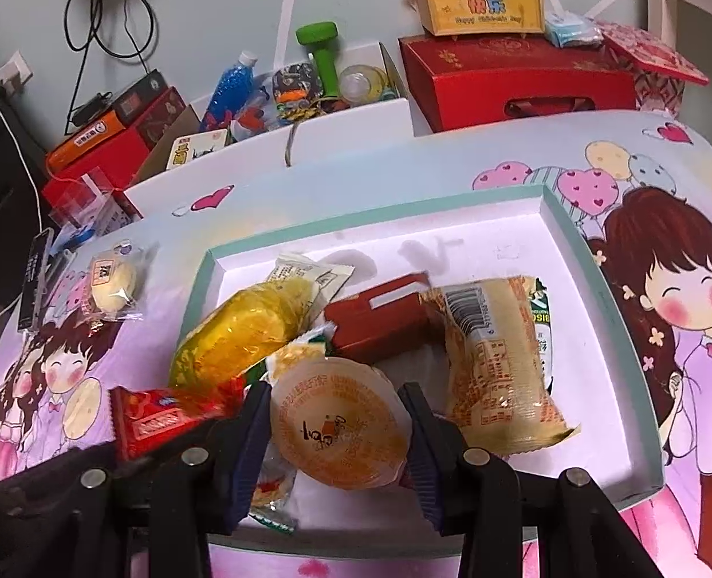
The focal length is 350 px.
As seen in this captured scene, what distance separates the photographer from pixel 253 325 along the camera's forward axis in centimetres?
19.2

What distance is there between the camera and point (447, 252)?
259mm

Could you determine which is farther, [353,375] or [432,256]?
[432,256]

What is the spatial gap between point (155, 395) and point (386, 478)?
123mm

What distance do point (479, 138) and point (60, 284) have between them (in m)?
0.604

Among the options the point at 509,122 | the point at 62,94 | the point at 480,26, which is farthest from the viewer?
the point at 62,94

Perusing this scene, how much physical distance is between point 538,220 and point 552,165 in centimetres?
8.3

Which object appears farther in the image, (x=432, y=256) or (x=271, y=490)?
(x=432, y=256)

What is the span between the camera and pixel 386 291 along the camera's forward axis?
218mm

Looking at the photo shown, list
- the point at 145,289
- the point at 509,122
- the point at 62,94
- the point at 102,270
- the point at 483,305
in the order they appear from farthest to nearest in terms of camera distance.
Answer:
the point at 62,94
the point at 509,122
the point at 145,289
the point at 102,270
the point at 483,305

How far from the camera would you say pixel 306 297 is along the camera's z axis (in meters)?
0.225

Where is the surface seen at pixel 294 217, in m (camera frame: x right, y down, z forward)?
(-0.059, -0.069, 0.330)

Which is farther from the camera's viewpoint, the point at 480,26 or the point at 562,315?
the point at 480,26

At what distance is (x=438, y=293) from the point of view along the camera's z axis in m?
0.177

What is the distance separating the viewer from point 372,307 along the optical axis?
21.2 cm

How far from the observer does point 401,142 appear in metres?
0.379

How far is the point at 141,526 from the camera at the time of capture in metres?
0.057

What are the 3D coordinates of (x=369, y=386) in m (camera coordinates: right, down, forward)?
(0.004, 0.029, 0.102)

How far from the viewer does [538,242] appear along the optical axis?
0.244 m

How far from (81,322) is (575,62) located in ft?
2.420

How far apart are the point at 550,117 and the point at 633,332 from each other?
0.974 ft

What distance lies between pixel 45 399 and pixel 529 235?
20.00 inches

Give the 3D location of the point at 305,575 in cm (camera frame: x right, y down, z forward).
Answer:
(-2.5, 16.1, 14.8)
